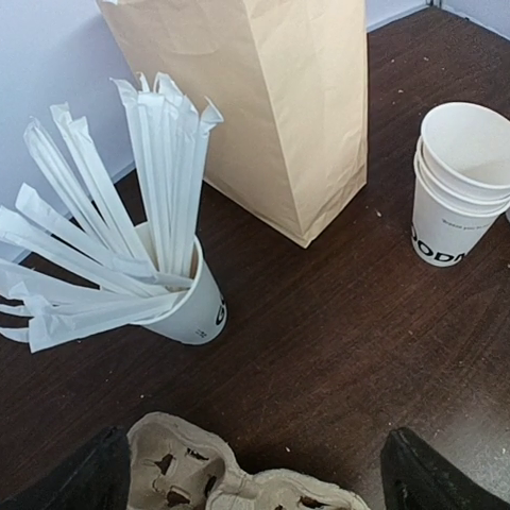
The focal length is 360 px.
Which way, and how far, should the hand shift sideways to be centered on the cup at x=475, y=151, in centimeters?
18.1 cm to the right

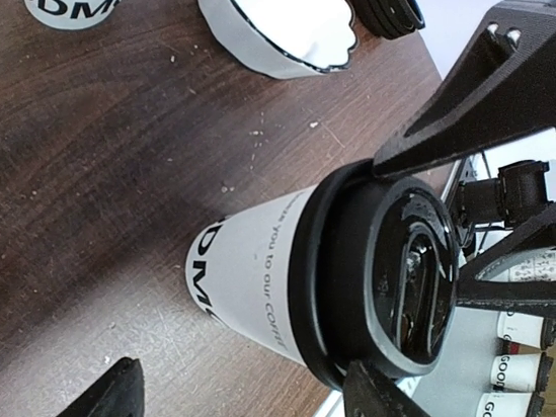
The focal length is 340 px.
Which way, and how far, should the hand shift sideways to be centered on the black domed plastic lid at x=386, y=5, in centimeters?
15.4 cm to the right

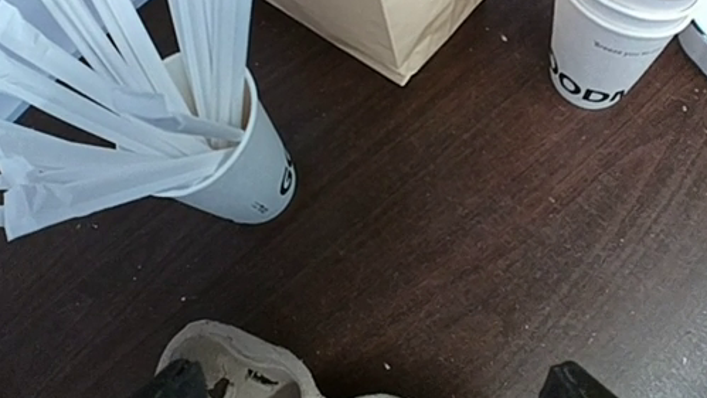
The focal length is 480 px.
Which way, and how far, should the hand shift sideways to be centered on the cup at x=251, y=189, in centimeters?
7.0 cm to the left

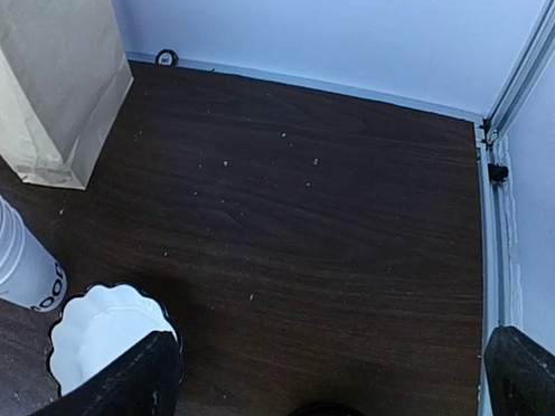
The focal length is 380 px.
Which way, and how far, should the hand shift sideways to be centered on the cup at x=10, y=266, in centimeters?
28.7 cm to the left

